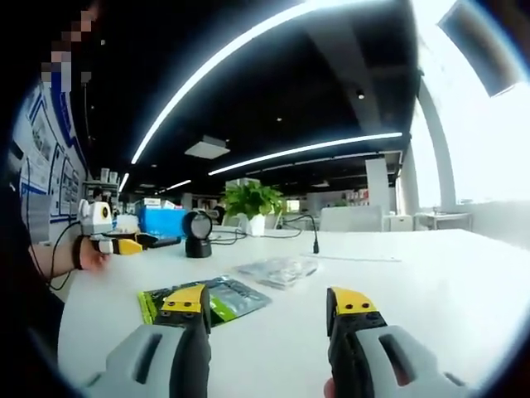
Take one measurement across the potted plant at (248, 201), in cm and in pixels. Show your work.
Physical size ~ 25.8 cm
Edges: (229, 186), (266, 215)
Size in the image = sqrt((266 - 229)**2 + (215 - 186)**2) = 47 px
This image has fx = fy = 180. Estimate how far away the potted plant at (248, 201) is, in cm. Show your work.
Depth = focal length * physical size / size in the image = 180 * 25.8 / 47 = 98.8 cm
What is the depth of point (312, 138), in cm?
377.8
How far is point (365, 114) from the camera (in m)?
2.704
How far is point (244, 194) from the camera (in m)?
0.930
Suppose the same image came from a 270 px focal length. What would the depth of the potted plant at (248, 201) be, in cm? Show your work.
Depth = focal length * physical size / size in the image = 270 * 25.8 / 47 = 148.2 cm
